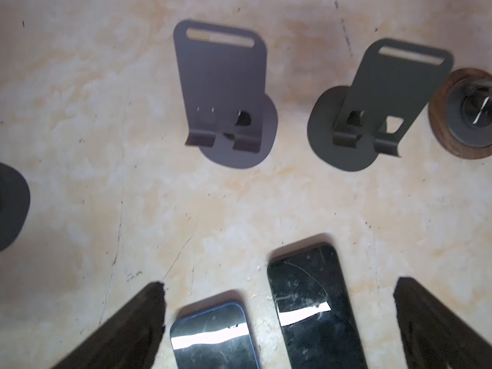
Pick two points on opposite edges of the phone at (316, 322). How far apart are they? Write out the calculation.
Real size ≈ 7.0 cm
Endpoints: (282, 332), (352, 313)
Size in the image = √((352 - 282)² + (332 - 313)²) = 73 px
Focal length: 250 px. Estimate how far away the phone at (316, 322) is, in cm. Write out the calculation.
Depth = focal length · real size / size in the image = 250 · 7.0 / 73 = 24.0 cm
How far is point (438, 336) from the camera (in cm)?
7.0
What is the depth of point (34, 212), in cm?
24.0
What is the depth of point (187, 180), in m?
0.252
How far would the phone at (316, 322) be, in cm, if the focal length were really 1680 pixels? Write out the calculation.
Depth = focal length · real size / size in the image = 1680 · 7.0 / 73 = 161.1 cm
